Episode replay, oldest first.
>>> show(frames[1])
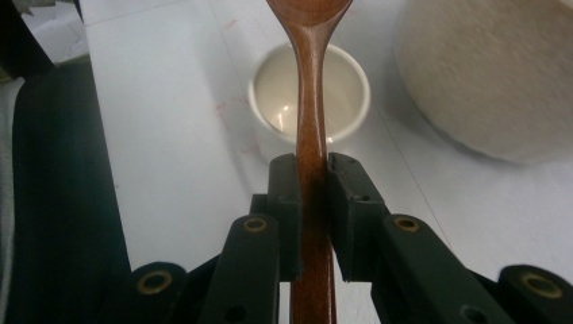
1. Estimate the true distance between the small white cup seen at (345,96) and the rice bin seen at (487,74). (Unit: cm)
about 7.0 centimetres
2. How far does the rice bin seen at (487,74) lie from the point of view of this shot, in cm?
about 14.4 centimetres
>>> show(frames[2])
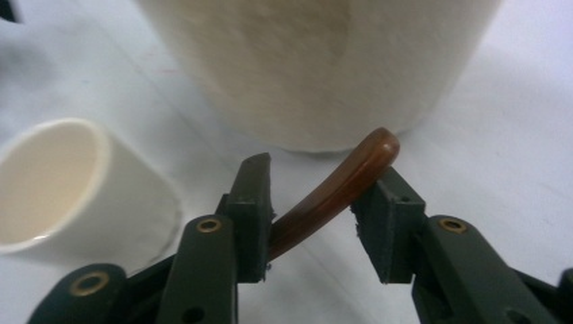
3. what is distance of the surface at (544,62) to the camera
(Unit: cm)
about 17.8 centimetres
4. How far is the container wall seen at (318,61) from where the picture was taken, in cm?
about 9.8 centimetres
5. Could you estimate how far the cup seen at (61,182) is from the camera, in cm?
about 15.3 centimetres
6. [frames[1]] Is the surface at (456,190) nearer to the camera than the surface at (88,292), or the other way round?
the surface at (456,190)
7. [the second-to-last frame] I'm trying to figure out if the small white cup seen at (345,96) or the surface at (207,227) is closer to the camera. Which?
the small white cup seen at (345,96)
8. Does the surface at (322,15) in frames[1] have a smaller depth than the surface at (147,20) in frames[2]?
yes
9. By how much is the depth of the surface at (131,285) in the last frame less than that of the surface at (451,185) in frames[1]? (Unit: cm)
14.5 centimetres
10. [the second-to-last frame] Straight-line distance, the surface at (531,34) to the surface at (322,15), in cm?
about 8.7 centimetres
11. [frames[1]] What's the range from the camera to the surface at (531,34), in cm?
about 11.7 centimetres
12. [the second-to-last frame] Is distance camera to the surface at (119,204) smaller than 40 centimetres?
yes
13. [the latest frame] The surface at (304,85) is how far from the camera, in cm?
about 10.9 centimetres
